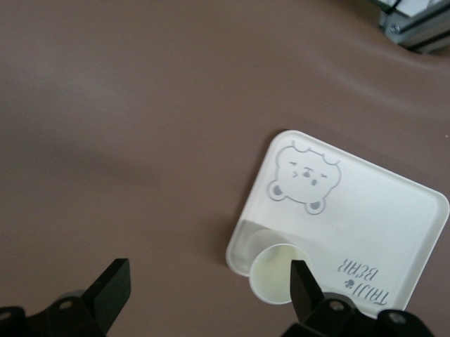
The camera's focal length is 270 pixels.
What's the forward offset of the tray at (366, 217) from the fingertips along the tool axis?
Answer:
9.8 in
